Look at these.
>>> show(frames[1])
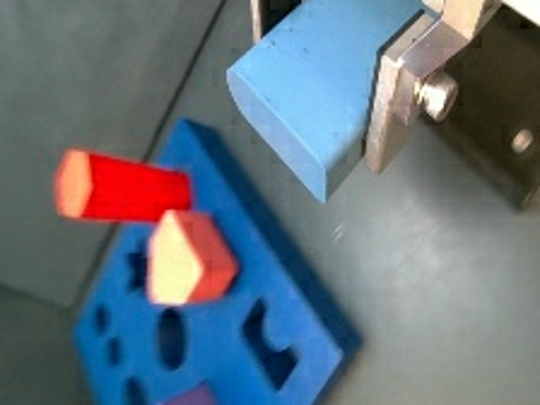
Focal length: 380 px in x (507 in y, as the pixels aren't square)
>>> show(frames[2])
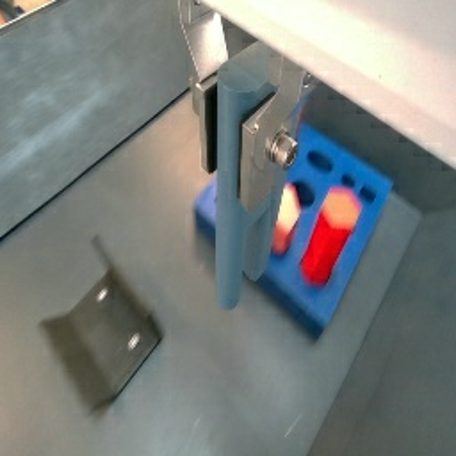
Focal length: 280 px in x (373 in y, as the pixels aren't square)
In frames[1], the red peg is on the left.
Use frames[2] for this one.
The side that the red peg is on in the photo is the right.
